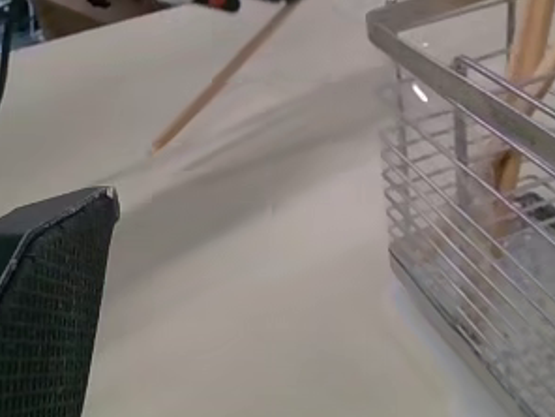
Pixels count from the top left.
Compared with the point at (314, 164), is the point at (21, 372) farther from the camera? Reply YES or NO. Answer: NO
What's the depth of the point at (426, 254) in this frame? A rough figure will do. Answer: 0.33 meters
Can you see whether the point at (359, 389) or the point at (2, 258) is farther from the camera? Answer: The point at (359, 389)
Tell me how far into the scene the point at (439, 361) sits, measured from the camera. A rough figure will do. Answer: 0.33 meters
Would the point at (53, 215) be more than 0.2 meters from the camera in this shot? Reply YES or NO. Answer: NO
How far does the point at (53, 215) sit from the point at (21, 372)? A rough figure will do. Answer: 0.02 meters
